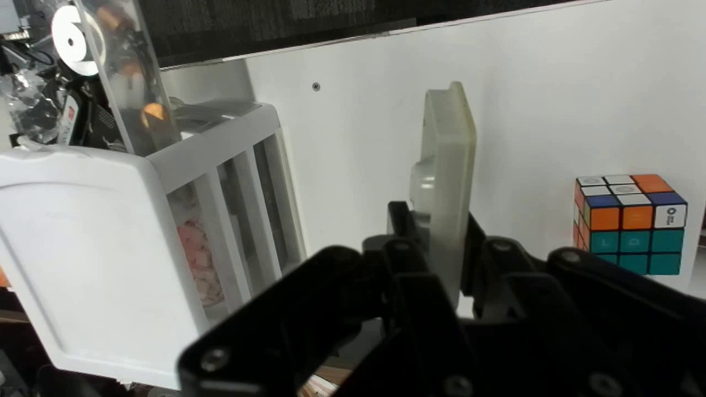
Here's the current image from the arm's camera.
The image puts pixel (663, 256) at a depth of 0.29 m.
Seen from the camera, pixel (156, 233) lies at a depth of 0.26 m.
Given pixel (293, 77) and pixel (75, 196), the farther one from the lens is pixel (293, 77).
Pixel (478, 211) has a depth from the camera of 0.37 m.
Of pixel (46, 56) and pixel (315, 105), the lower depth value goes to pixel (46, 56).
